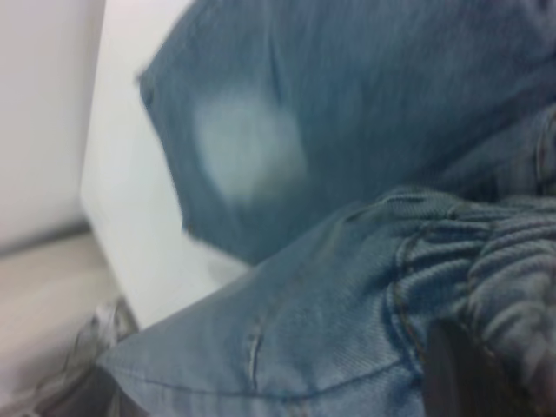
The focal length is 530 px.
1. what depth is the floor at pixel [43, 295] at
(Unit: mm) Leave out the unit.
1018
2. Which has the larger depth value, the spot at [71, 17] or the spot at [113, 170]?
spot at [113, 170]
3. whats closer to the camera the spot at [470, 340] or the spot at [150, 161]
spot at [470, 340]
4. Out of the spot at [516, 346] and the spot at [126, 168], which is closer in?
spot at [516, 346]
